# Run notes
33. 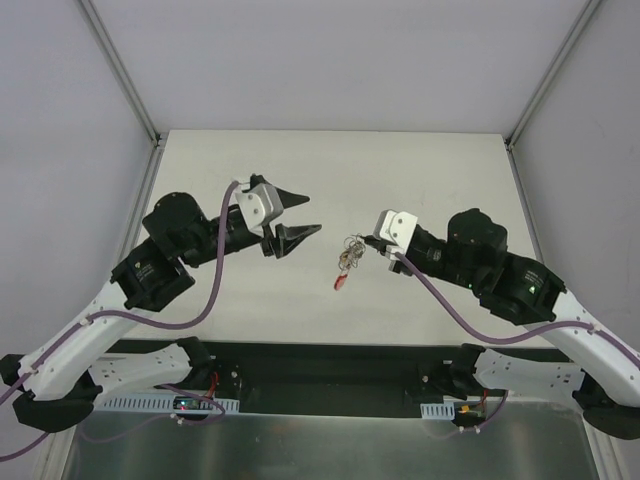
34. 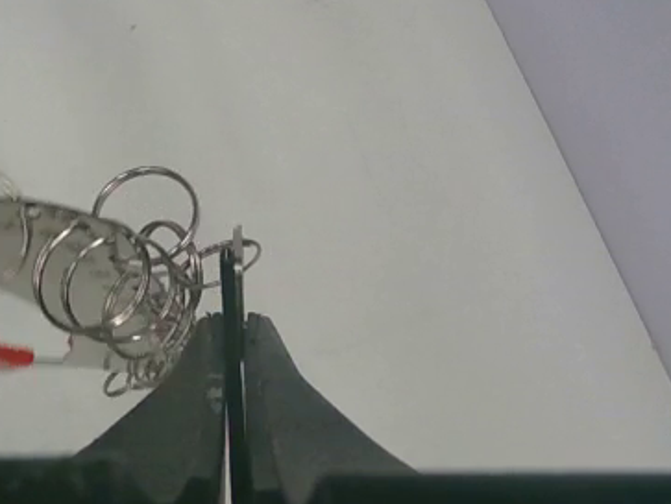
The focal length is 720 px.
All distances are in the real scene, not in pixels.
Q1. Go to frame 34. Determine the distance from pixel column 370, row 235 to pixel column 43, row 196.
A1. 27.2 centimeters

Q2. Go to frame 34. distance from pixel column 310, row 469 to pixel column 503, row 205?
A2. 66.5 centimeters

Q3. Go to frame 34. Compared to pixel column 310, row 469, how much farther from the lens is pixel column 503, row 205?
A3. 64.1 centimeters

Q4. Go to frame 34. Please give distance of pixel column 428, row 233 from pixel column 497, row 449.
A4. 19.1 centimeters

